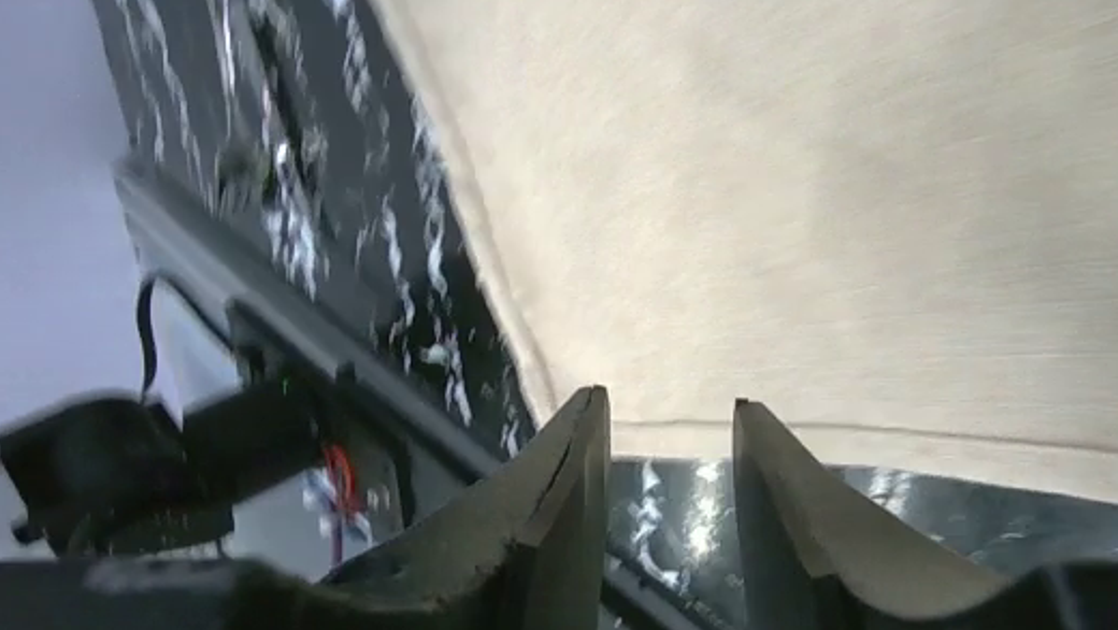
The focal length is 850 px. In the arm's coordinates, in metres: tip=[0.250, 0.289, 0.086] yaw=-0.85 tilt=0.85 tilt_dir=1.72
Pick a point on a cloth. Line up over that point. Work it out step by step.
Cloth: at (863, 110)
Spot straight below the gripper: (885, 288)
Offset right in the image ≈ -0.010 m
Offset up in the image ≈ 0.040 m
Image right, in the arm's axes = (cos(yaw), sin(yaw)) = (cos(-0.85), sin(-0.85)) = (0.660, -0.751)
Image up, in the arm's axes = (-sin(yaw), cos(yaw)) = (0.751, 0.660)
Move = offset right × image right + offset up × image up = -0.010 × (0.660, -0.751) + 0.040 × (0.751, 0.660) = (0.023, 0.034) m
New position = tip + move = (0.250, 0.289) + (0.023, 0.034) = (0.273, 0.323) m
Length of the move = √(0.023² + 0.034²) = 0.041 m
Lined up before the move (within 0.02 m)? 0.041 ≥ 0.02, so no
